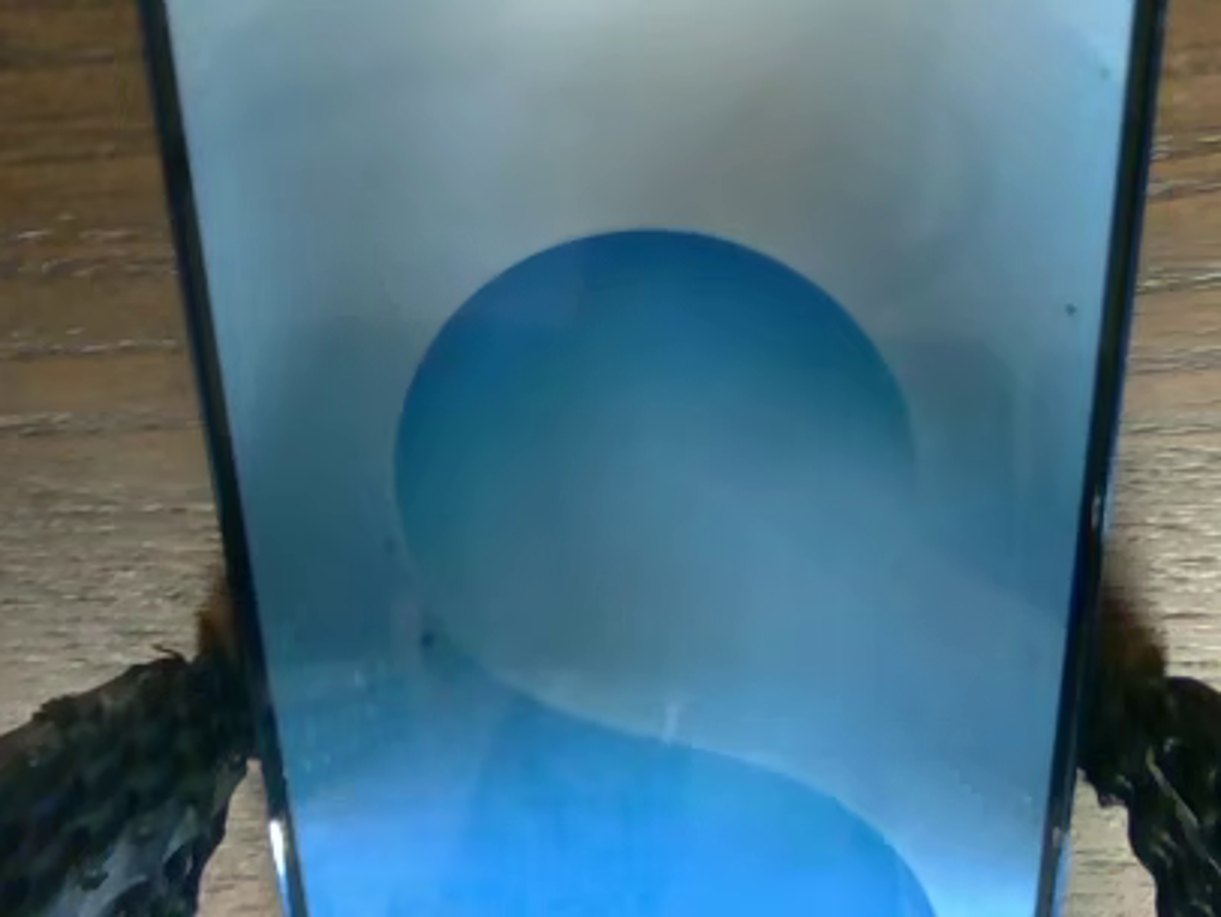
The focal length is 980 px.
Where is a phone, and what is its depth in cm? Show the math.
Location: (654, 121)
Edge pixels: (199, 375), (1120, 375)
Apparent span = 1120 - 199 = 921 px
Real span ~ 7.9 cm
Distance = focal length * real span / apparent span = 980 * 7.9 / 921 = 8.4 cm
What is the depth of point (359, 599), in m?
0.089
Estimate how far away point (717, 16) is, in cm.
7.5
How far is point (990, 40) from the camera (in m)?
0.075
